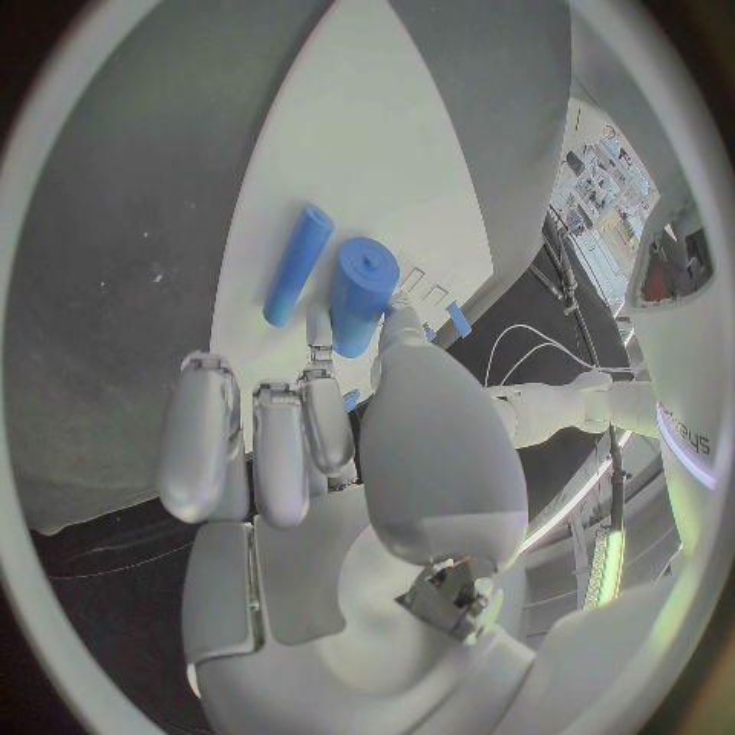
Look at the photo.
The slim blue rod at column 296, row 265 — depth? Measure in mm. 79 mm
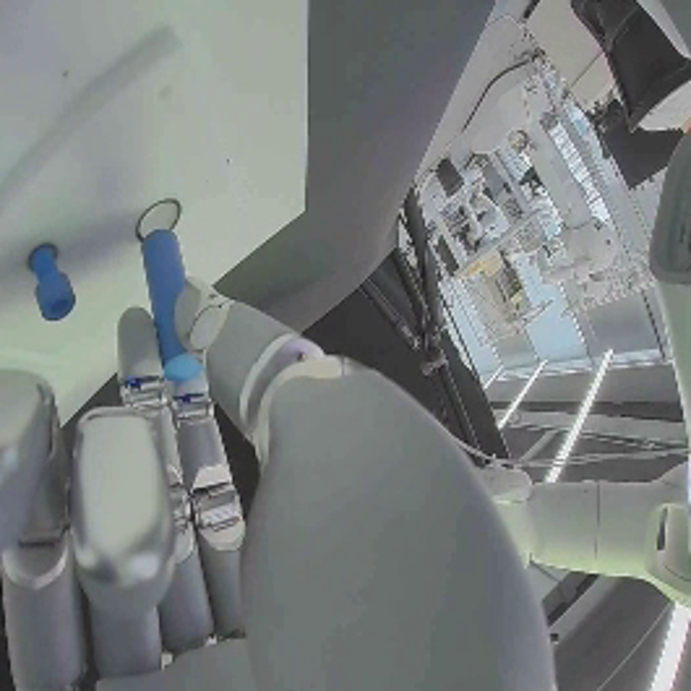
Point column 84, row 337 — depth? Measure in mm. 150 mm
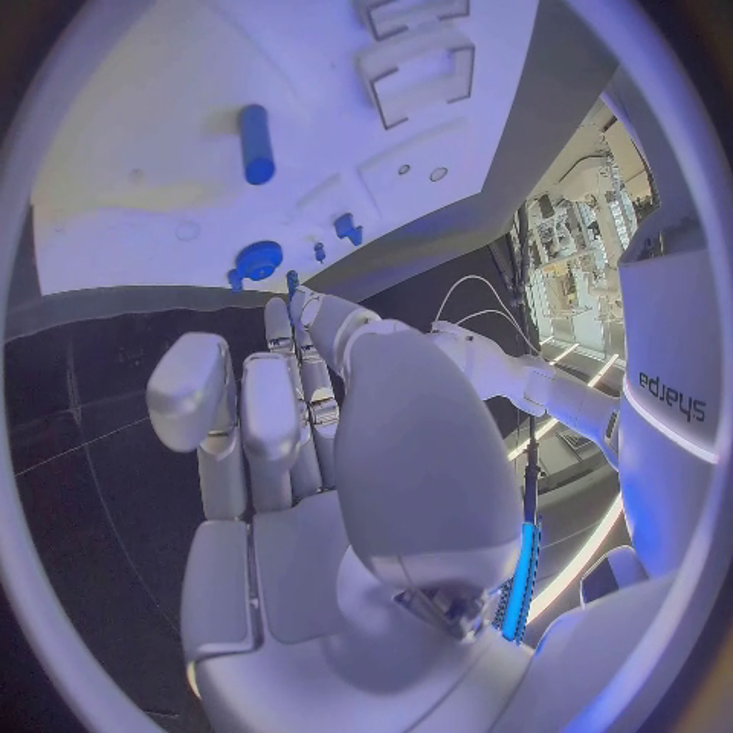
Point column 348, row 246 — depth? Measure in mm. 310 mm
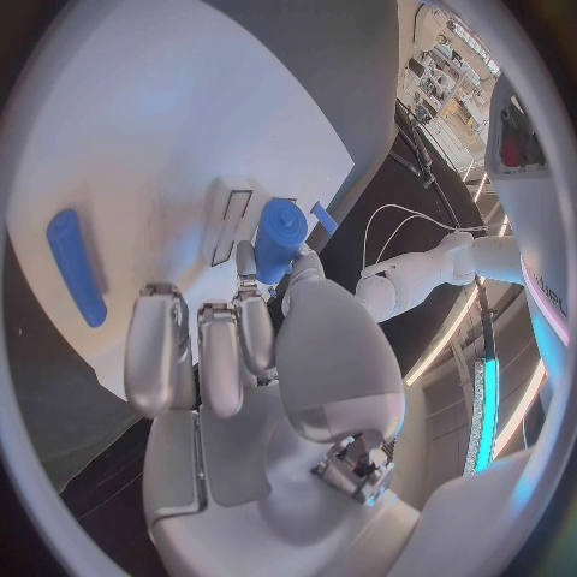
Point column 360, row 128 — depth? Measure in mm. 169 mm
